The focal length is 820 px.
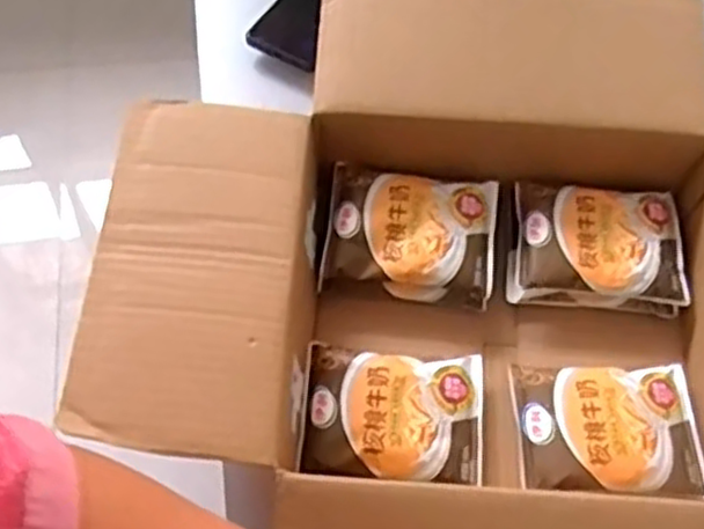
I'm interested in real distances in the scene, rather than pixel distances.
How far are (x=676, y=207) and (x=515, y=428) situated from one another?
0.740ft

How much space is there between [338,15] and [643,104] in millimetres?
242

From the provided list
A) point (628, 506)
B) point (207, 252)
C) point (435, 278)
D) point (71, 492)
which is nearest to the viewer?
point (71, 492)

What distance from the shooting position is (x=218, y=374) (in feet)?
1.695

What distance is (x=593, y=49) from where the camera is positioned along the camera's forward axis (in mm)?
637

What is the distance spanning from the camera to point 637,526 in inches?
19.49

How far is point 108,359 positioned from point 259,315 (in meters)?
0.099

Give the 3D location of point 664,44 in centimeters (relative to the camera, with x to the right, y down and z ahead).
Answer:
(23.8, -16.8, 63.2)

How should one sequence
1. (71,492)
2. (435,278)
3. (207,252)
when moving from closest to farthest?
(71,492)
(207,252)
(435,278)

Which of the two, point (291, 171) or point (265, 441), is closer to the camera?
point (265, 441)

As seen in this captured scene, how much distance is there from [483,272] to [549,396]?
104mm

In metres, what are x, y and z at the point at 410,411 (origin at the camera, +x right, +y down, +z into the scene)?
(0.042, 0.106, 0.595)

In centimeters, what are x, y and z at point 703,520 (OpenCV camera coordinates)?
(20.9, 15.2, 49.4)

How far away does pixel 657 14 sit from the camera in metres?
0.639

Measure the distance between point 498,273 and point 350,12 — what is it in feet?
0.776

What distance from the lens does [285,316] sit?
0.542m

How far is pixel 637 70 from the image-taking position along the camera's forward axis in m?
0.628

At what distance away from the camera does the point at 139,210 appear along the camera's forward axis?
55.8cm

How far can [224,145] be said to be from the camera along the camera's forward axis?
58.7 centimetres

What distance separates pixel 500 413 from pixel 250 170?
25.8 cm

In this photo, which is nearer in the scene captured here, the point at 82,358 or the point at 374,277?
the point at 82,358

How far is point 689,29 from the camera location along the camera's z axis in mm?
635

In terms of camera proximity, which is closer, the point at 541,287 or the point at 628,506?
the point at 628,506
